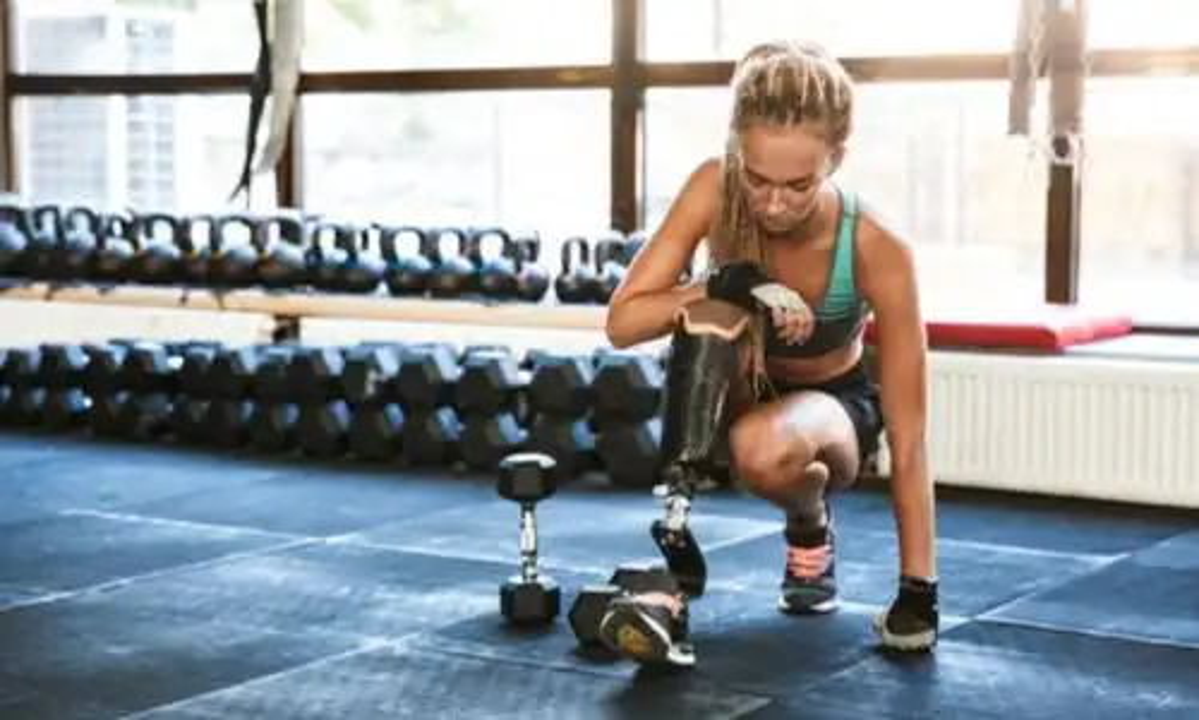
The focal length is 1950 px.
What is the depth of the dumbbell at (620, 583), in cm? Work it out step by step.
Endpoints: (574, 635), (662, 565)
Real size: about 16.1 cm
Apparent size = sqrt((662 - 574)^2 + (635 - 565)^2) = 112 px
Depth = focal length * real size / apparent size = 1950 * 16.1 / 112 = 280.3 cm
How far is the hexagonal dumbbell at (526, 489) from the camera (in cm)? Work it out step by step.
Endpoints: (526, 451), (530, 626)
Real size: about 27.1 cm
Apparent size = sqrt((530 - 526)^2 + (626 - 451)^2) = 175 px
Depth = focal length * real size / apparent size = 1950 * 27.1 / 175 = 302.0 cm
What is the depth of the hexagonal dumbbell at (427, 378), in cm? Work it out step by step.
Endpoints: (427, 345), (427, 409)
Real size: about 16.0 cm
Apparent size = 409 - 345 = 64 px
Depth = focal length * real size / apparent size = 1950 * 16.0 / 64 = 487.5 cm
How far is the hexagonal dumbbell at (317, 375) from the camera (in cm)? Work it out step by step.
Endpoints: (314, 347), (314, 403)
Real size: about 14.4 cm
Apparent size = 403 - 347 = 56 px
Depth = focal length * real size / apparent size = 1950 * 14.4 / 56 = 501.4 cm
